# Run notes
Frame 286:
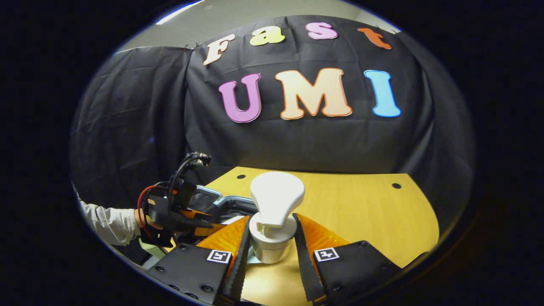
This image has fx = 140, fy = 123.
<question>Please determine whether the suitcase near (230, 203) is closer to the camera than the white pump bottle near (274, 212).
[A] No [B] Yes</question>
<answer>A</answer>
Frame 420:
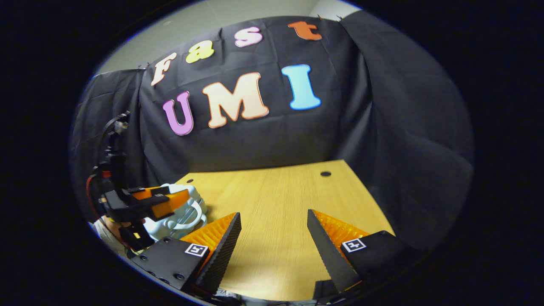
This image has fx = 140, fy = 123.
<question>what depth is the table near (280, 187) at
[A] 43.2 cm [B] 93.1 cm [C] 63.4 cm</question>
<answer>C</answer>
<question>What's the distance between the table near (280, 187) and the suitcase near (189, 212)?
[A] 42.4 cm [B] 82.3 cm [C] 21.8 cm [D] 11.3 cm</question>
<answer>A</answer>
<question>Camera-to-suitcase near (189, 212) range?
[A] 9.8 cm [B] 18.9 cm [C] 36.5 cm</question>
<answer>C</answer>
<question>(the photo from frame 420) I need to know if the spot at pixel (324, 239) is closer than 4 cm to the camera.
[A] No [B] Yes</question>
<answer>A</answer>
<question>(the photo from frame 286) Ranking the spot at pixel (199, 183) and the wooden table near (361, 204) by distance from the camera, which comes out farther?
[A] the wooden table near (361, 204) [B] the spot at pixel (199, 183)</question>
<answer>B</answer>
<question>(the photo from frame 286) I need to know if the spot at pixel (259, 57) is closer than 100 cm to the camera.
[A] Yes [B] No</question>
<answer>A</answer>
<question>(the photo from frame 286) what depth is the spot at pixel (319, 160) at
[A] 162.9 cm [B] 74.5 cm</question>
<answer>B</answer>
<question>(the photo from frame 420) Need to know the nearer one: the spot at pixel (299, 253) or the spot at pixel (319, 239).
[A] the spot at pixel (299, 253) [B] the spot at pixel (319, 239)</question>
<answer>B</answer>
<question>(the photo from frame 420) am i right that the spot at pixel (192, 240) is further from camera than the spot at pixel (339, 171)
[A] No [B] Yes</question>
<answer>A</answer>
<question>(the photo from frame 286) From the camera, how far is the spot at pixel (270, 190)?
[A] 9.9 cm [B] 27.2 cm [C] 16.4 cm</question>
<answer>A</answer>
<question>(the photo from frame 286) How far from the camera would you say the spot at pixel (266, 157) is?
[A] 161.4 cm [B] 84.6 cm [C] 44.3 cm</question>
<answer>B</answer>
